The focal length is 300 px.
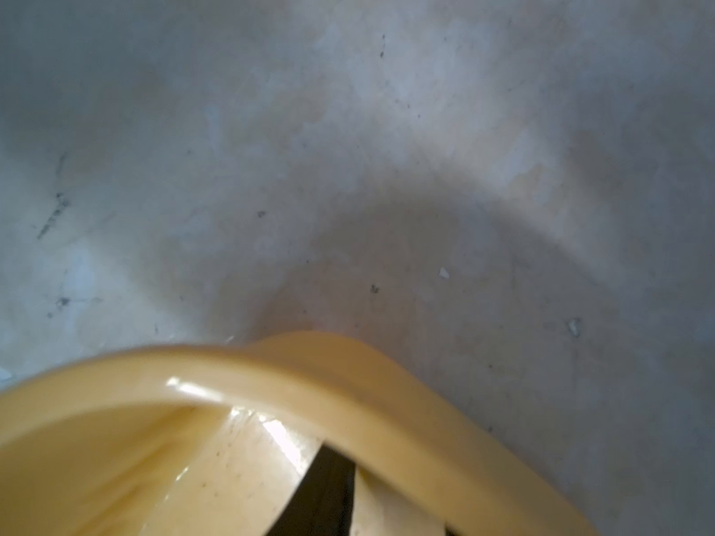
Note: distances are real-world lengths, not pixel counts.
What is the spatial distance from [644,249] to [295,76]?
0.126 metres

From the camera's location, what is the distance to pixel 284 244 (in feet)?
0.332

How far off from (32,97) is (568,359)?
0.196m

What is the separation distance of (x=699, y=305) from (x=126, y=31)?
20.7cm

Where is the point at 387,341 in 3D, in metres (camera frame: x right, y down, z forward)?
(0.010, 0.022, 0.098)

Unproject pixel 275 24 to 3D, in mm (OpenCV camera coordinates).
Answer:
(-27, -75, 101)

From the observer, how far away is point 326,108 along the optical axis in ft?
0.326

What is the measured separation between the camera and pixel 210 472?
4.00 inches

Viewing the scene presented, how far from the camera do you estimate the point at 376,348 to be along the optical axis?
99mm

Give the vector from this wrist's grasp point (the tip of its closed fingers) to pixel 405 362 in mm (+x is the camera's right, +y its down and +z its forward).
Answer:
(4, -21, 3)

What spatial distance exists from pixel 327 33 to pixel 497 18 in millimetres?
56

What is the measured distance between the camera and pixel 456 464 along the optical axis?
72 millimetres

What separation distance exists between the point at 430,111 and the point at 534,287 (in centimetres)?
6.3

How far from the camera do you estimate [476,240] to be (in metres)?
0.095

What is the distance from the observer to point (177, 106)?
0.104 meters

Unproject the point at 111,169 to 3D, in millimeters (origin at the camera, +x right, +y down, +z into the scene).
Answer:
(-81, -31, 107)

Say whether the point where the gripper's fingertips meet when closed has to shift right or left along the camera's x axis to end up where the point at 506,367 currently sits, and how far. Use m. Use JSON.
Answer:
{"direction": "right", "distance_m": 0.036}

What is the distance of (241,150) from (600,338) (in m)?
0.131

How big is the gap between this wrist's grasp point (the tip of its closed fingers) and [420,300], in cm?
4.1

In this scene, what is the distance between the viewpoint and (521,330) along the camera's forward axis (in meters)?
0.094

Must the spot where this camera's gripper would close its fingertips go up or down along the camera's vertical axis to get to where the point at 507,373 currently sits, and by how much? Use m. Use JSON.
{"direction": "up", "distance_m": 0.018}

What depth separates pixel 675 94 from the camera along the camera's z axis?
0.089 meters
